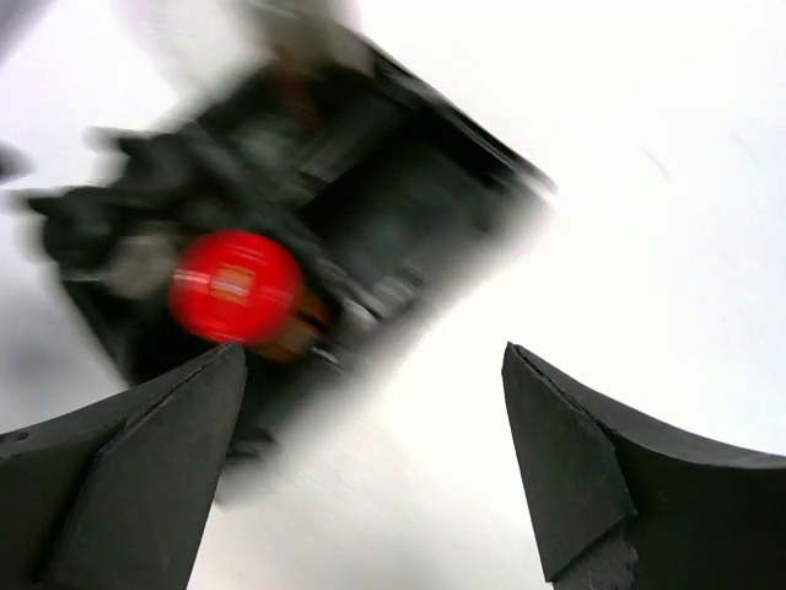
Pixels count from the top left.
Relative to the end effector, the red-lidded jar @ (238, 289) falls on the left.
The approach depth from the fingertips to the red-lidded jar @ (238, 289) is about 4 in.
